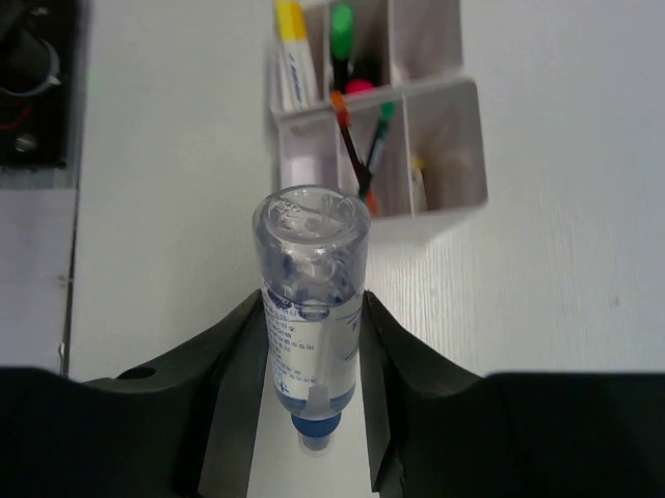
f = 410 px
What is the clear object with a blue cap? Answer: It is a transparent plastic bottle with a label.
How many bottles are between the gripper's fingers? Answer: There is one bottle between the gripper's fingers.
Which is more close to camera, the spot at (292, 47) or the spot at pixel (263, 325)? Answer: The spot at pixel (263, 325)
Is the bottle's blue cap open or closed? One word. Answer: Closed
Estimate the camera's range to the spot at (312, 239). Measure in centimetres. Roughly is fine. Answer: Approx. 11 cm
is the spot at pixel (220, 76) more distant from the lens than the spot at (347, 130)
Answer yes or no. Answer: Yes
